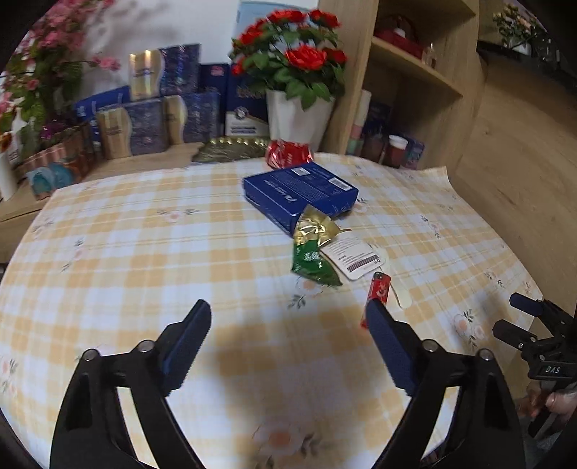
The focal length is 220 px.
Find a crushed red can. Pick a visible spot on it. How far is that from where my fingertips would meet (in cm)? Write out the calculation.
Where the fingertips would meet: pixel (286, 297), depth ≈ 13.1 cm
Crushed red can: pixel (286, 153), depth ≈ 45.3 cm
Forward = object depth - fingertip depth = 45.3 - 13.1 = 32.2 cm
Right of the fingertips ≈ -0.1 cm
Down from the fingertips ≈ -22.0 cm
Total distance = sqrt(forward^2 + right^2 + down^2) = sqrt(32.2^2 + (-0.1)^2 + (-22.0)^2) = 39.0 cm
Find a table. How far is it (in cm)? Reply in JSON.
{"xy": [119, 252], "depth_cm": 23.2}
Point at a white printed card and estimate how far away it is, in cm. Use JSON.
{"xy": [355, 258], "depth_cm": 26.7}
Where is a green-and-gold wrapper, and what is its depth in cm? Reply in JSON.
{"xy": [313, 248], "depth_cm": 25.1}
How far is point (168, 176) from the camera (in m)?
0.38
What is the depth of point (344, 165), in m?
0.53
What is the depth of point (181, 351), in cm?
7.0
